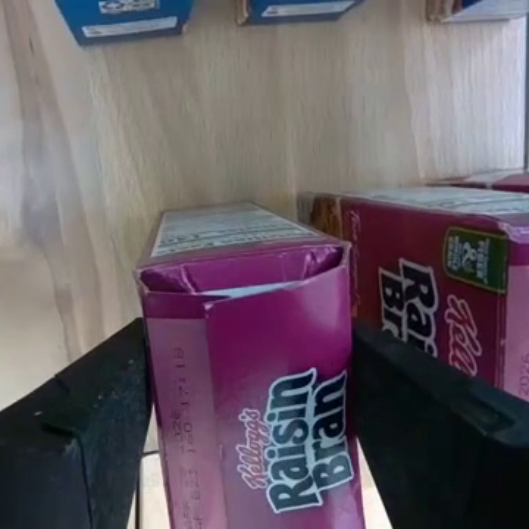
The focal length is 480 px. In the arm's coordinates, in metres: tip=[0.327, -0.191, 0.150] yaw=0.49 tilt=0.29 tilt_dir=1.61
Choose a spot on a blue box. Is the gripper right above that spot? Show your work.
Blue box: at (146, 24)
Where the gripper would land: (258, 343)
Gap right in the picture ≈ -0.025 m
Gap up in the picture ≈ 0.094 m
Picture right, in the arm's axes = (cos(yaw), sin(yaw)) = (cos(0.49), sin(0.49)) = (0.882, 0.471)
Picture up, in the arm's axes = (-sin(yaw), cos(yaw)) = (-0.471, 0.882)
Move = gap right * picture right + gap up * picture up = -0.025 * (0.882, 0.471) + 0.094 * (-0.471, 0.882) = (-0.066, 0.071) m
Goal = tip + move = (0.327, -0.191) + (-0.066, 0.071) = (0.261, -0.120) m
Distance to move = sqrt((-0.066)^2 + 0.071^2) = 0.097 m
Lined up (within 0.02 m)? 0.097 >= 0.02, so no
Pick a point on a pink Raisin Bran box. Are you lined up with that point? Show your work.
Pink Raisin Bran box: at (243, 276)
Where the gripper would land: (258, 343)
Gap right in the picture ≈ -0.007 m
Gap up in the picture ≈ 0.017 m
Picture right, in the arm's axes = (cos(yaw), sin(yaw)) = (cos(0.49), sin(0.49)) = (0.882, 0.471)
Picture up, in the arm's axes = (-sin(yaw), cos(yaw)) = (-0.471, 0.882)
Move = gap right * picture right + gap up * picture up = -0.007 * (0.882, 0.471) + 0.017 * (-0.471, 0.882) = (-0.014, 0.012) m
Goal = tip + move = (0.327, -0.191) + (-0.014, 0.012) = (0.313, -0.179) m
Distance to move = sqrt((-0.014)^2 + 0.012^2) = 0.018 m
Lined up (within 0.02 m)? 0.018 < 0.02, so yes
